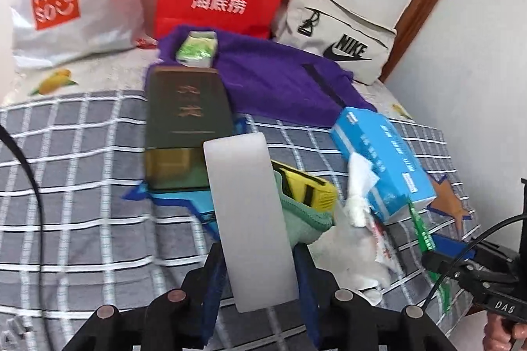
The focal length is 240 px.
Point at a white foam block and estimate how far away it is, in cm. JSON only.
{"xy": [248, 211], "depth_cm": 10.6}
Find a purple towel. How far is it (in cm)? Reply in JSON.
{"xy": [270, 79], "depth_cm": 36.8}
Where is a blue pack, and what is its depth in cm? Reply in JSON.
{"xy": [363, 132], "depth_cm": 27.6}
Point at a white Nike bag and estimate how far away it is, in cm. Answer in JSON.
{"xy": [316, 24], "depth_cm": 40.1}
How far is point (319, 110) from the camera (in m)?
0.310
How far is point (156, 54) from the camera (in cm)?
33.6
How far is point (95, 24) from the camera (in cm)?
22.9
